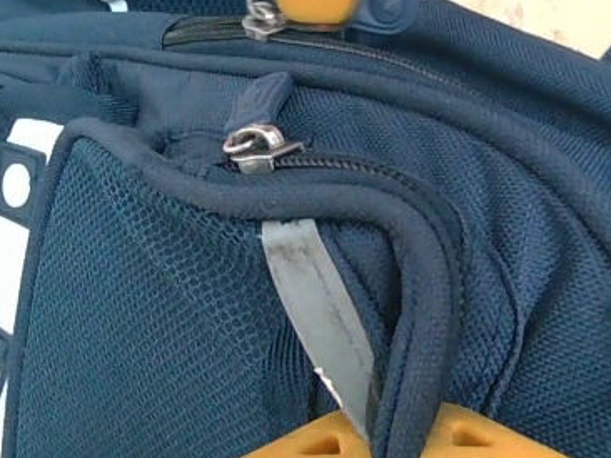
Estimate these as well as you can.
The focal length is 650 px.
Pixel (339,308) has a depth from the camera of 96mm.
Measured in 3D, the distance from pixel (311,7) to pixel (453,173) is 57mm.
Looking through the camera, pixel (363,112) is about 149mm away.
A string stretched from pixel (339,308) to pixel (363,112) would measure 66mm.
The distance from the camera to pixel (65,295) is 165mm.
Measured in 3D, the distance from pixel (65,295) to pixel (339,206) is 92mm.
